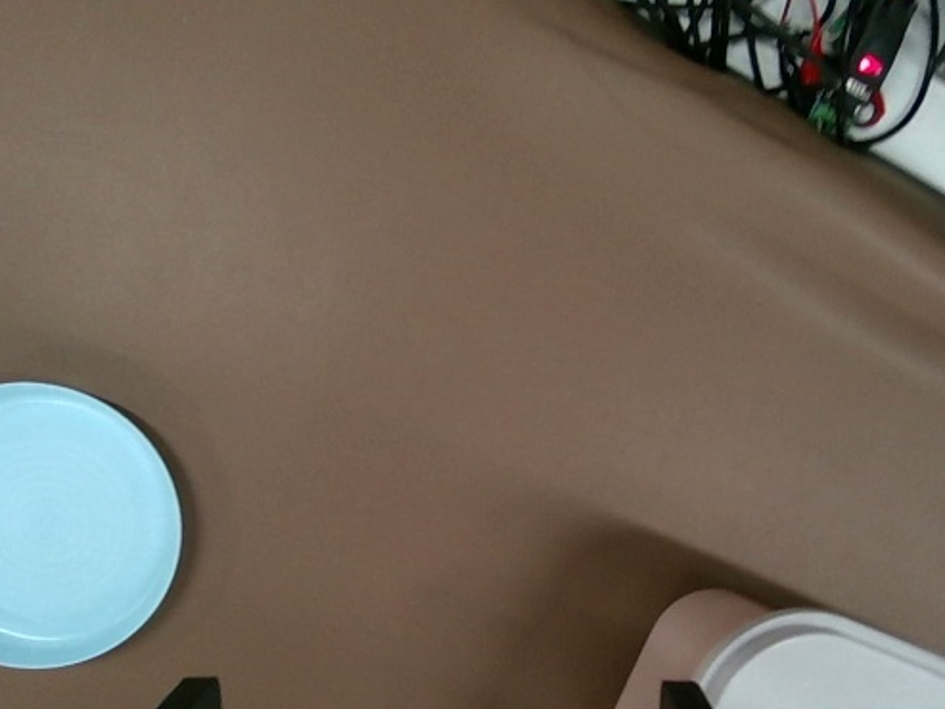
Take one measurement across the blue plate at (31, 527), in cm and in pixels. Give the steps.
Physical size ≈ 18.5 cm
Edge pixels: (28, 384), (28, 667)
Apparent size = 667 - 384 = 283 px
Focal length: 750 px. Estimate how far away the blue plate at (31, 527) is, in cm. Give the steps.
Depth = focal length * physical size / apparent size = 750 * 18.5 / 283 = 49.0 cm
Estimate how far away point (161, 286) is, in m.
0.48
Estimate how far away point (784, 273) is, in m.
0.52
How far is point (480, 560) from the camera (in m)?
0.52
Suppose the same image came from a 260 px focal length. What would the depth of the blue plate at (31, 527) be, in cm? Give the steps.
Depth = focal length * physical size / apparent size = 260 * 18.5 / 283 = 17.0 cm
